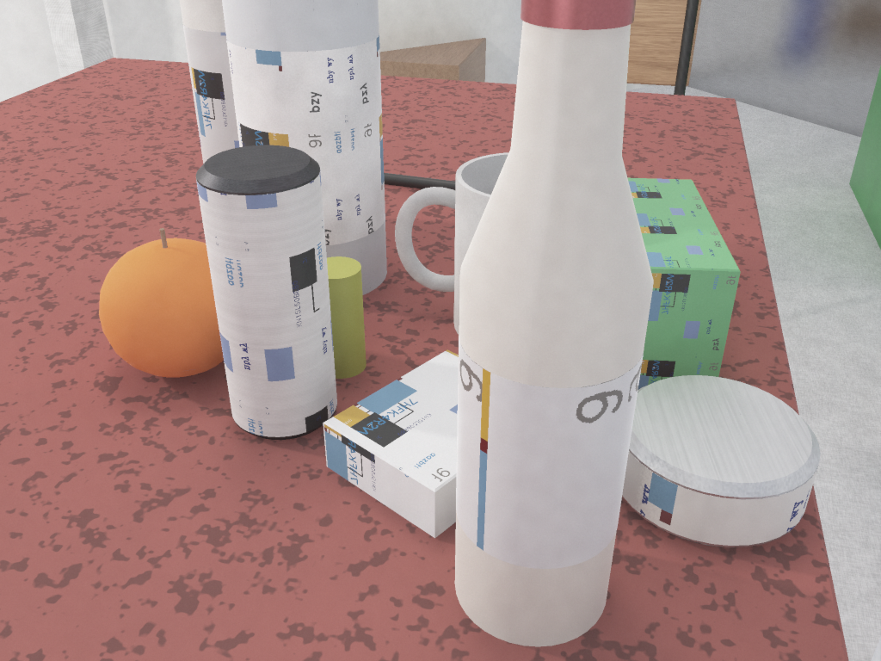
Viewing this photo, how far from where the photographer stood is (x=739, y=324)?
0.51 m

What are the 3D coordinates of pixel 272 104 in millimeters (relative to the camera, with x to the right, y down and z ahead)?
(-94, -126, 468)

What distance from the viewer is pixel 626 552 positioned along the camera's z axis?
348mm

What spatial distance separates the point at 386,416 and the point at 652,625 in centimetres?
14.3

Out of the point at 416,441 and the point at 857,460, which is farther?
the point at 857,460

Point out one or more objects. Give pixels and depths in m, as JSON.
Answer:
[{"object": "bottle", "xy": [551, 338], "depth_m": 0.241}, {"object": "can", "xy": [270, 287], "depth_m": 0.364}]

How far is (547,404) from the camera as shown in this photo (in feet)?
0.83

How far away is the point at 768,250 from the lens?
263.9 centimetres

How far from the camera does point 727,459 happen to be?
1.134ft

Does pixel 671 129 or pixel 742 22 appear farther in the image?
pixel 742 22

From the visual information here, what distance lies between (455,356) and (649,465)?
0.12m

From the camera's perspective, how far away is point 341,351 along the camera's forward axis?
1.474ft

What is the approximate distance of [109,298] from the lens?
0.42m

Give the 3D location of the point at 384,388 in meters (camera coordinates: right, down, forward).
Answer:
(-0.027, 0.028, 0.403)

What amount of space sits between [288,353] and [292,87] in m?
0.16

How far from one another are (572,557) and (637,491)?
0.08m

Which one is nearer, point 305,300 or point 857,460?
point 305,300

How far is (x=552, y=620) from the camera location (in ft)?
0.99
